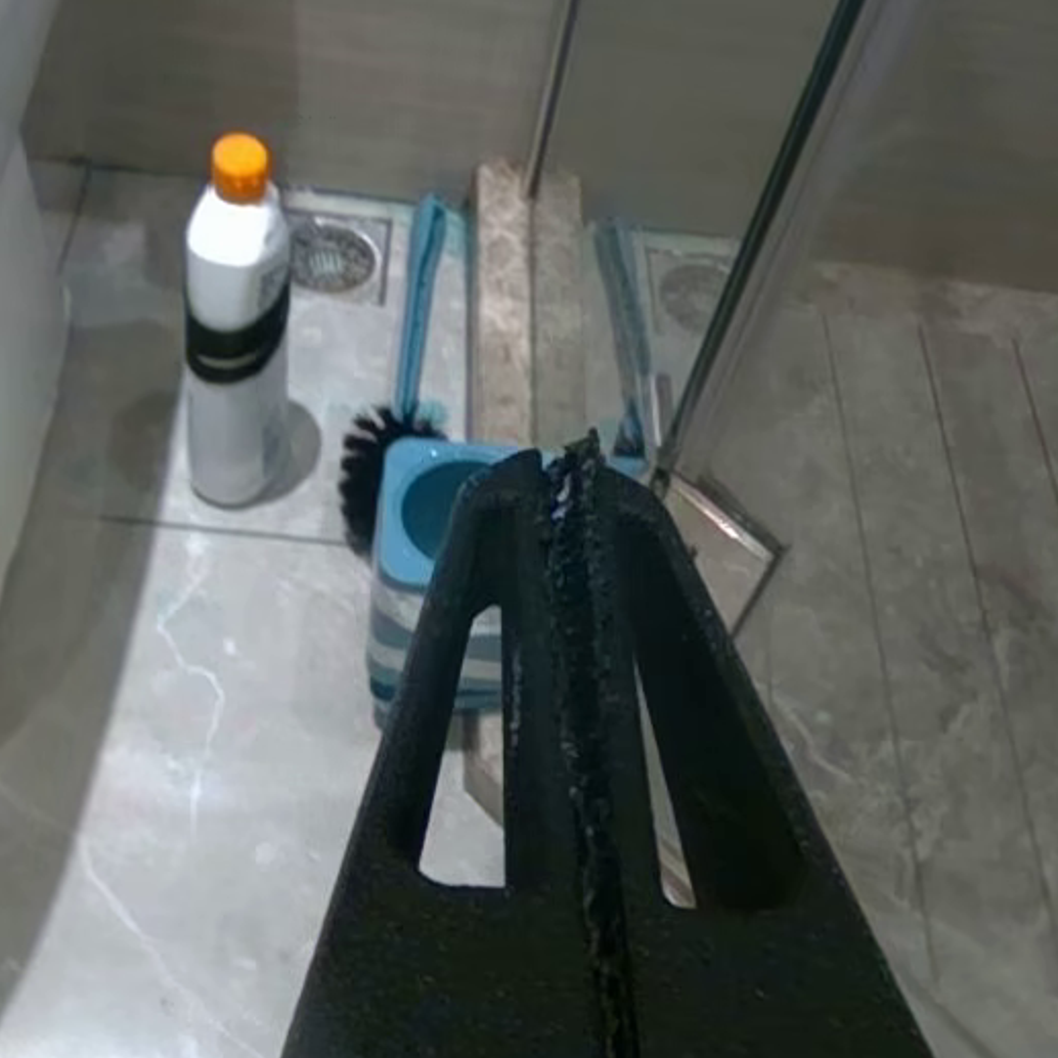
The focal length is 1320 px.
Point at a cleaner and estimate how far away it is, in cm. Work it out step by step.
Position in the image: (234, 328)
Edges: (184, 320), (289, 322)
Apparent size = √((289 - 184)² + (322 - 320)²) = 105 px
Real size ≈ 6.3 cm
Depth = focal length × real size / apparent size = 1320 × 6.3 / 105 = 79.2 cm
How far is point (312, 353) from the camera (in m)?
0.99
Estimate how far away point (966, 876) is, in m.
0.77
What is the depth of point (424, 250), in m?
1.06
